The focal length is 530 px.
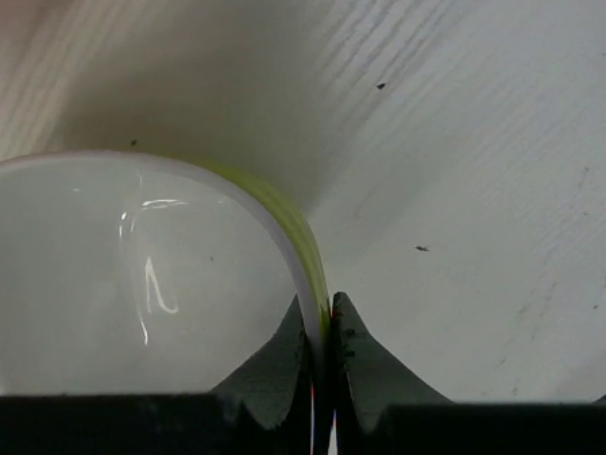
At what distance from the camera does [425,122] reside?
0.563ft

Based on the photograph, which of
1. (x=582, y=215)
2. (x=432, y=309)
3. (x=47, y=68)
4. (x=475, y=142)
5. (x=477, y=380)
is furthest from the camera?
(x=477, y=380)

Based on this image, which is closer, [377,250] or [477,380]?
[377,250]

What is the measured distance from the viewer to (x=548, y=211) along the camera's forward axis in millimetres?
195

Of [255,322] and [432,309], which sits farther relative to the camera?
[432,309]

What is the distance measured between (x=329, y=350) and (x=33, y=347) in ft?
0.346

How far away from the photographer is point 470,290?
0.213 meters

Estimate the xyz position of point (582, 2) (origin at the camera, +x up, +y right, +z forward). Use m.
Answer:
(0.068, 0.084, 0.154)

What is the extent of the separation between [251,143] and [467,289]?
10.7cm

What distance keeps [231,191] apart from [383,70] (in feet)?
0.198

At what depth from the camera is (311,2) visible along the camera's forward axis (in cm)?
15.0

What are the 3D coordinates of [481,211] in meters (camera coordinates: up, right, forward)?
(0.006, 0.066, 0.192)

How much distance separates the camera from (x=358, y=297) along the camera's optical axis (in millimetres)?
210

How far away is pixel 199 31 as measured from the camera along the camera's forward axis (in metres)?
0.152

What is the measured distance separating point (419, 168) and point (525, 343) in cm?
10.9

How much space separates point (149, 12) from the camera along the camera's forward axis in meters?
0.149

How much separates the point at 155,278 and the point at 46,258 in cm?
3.3

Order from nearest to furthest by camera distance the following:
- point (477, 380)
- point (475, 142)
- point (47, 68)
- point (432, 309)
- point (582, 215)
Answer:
1. point (47, 68)
2. point (475, 142)
3. point (582, 215)
4. point (432, 309)
5. point (477, 380)

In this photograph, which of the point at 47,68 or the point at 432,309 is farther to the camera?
the point at 432,309

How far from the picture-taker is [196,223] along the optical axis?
16.6cm

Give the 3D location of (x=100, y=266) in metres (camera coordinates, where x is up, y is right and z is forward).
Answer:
(-0.012, -0.064, 0.170)

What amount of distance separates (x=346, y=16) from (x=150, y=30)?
0.055 meters

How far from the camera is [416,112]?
0.169m
